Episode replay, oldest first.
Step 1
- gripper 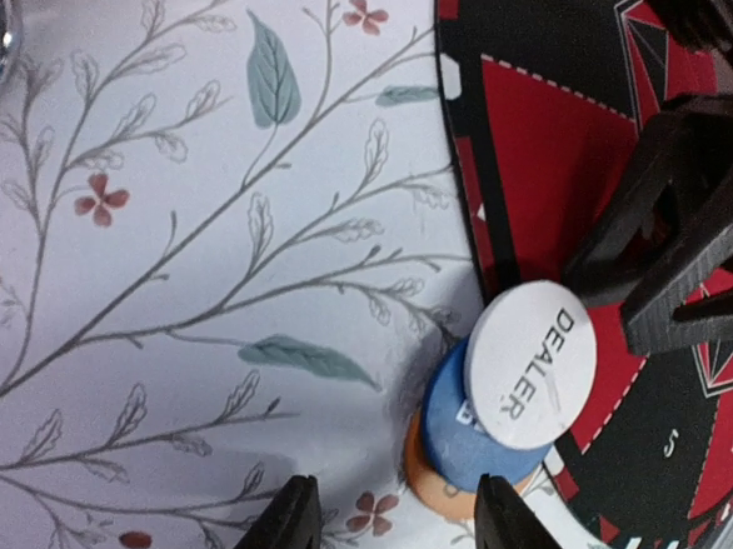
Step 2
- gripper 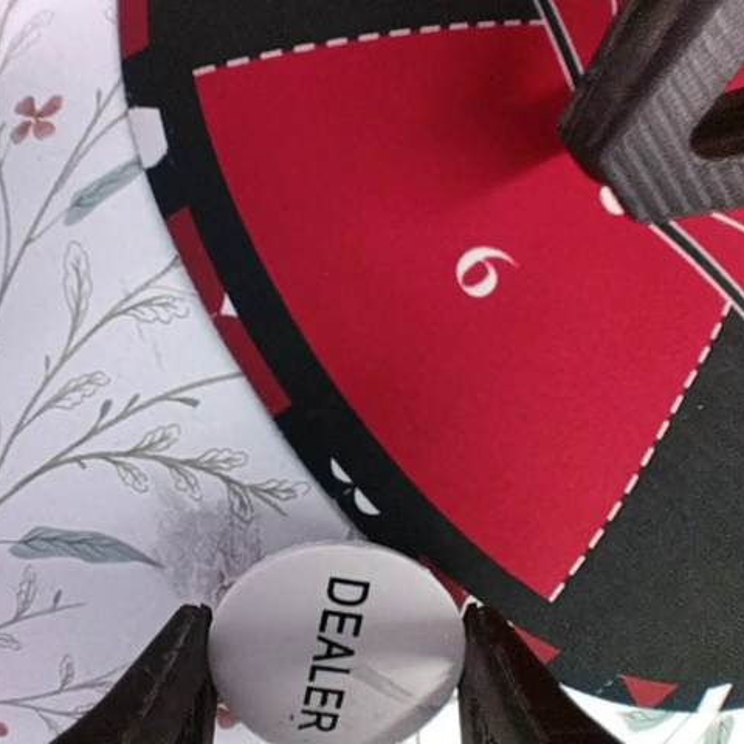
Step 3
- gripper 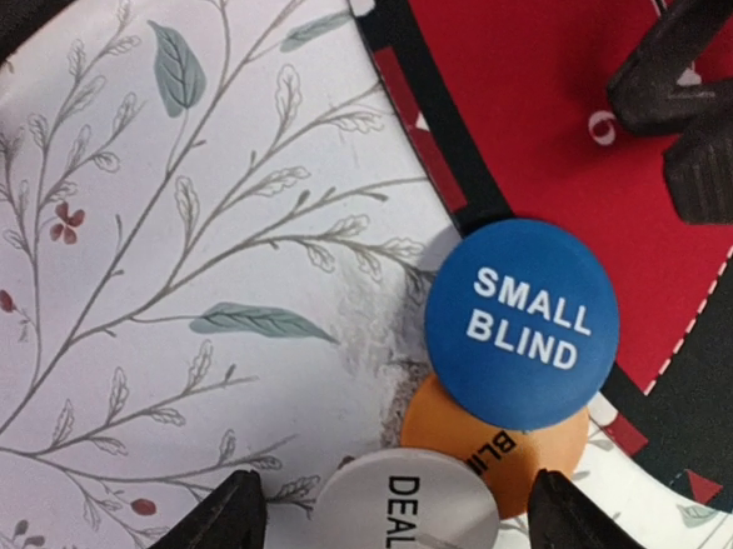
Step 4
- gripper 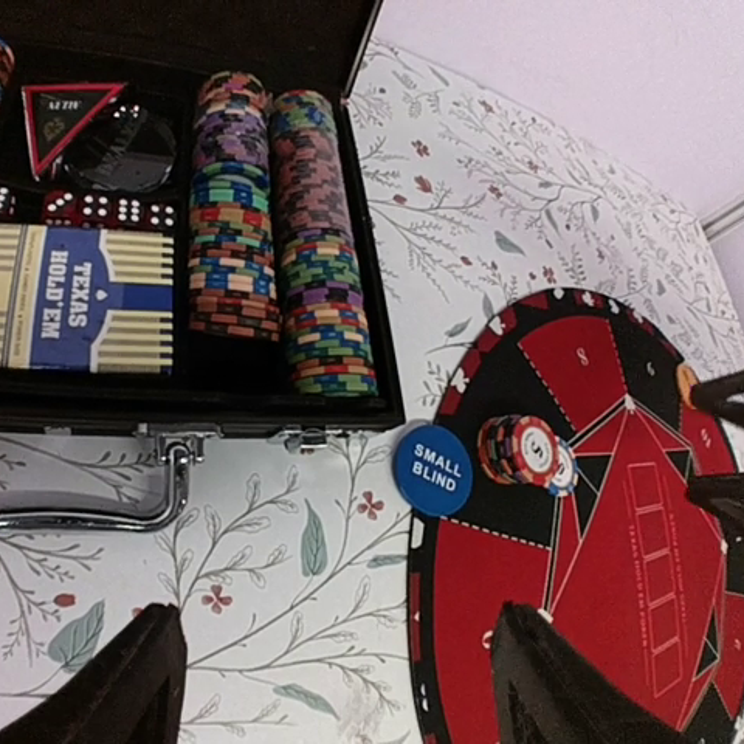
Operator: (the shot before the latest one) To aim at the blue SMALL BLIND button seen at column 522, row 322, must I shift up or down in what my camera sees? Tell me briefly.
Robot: Up, in its own frame.
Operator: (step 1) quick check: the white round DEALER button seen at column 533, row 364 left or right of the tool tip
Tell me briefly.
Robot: From what I can see, right.
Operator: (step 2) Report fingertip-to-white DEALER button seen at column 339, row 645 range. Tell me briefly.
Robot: 0.4 in in a straight line.
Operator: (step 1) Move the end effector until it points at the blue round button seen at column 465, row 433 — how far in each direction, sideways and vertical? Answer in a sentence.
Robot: That's 0.7 in to the right and 0.2 in up.
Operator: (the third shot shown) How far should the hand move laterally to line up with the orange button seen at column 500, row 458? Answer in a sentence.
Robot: My estimate is 1.0 in to the right.
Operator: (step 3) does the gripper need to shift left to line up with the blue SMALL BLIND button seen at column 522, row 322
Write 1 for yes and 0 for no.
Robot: 0
